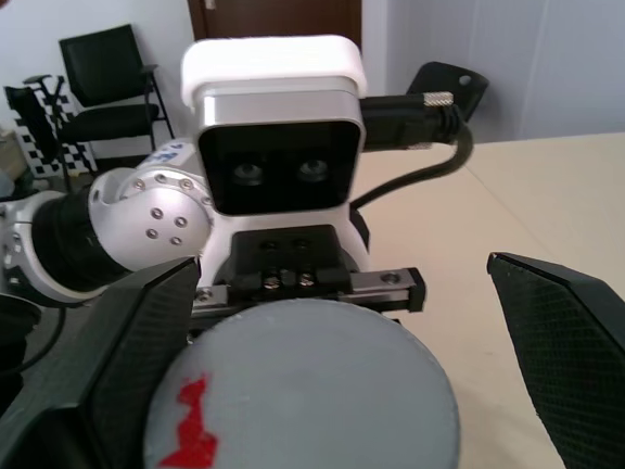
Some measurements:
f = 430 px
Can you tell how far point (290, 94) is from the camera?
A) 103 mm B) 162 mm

A

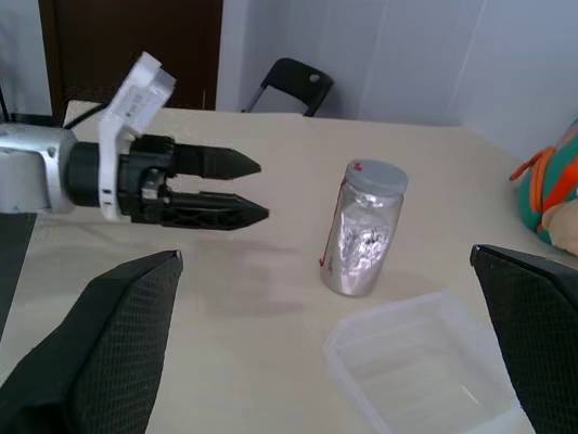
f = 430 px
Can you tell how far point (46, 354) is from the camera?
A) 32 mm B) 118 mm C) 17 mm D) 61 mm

D

